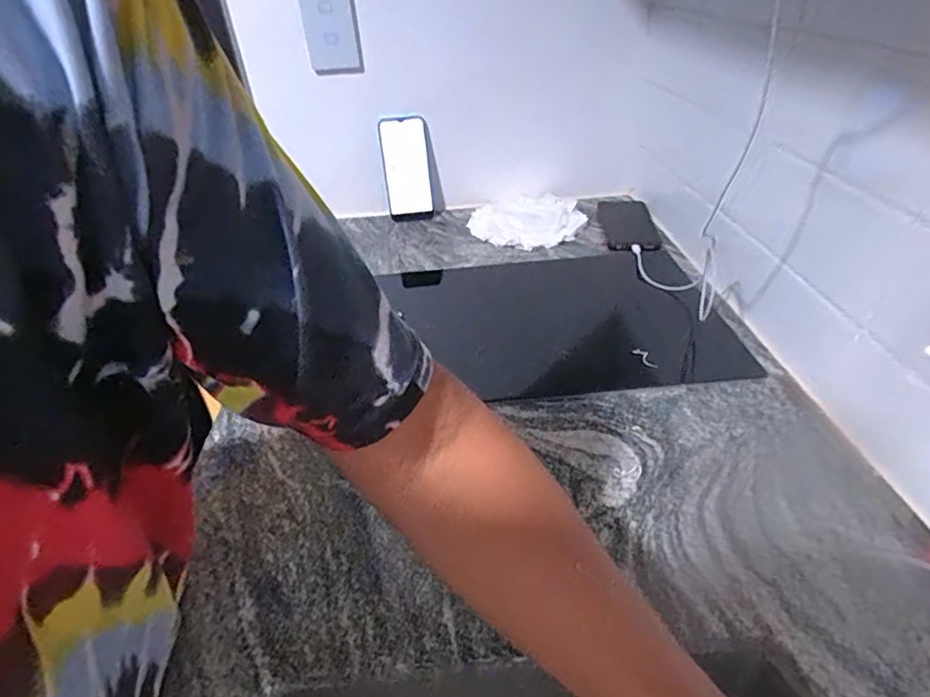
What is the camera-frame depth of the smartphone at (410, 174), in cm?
91.0
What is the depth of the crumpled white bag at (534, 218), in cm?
89.4
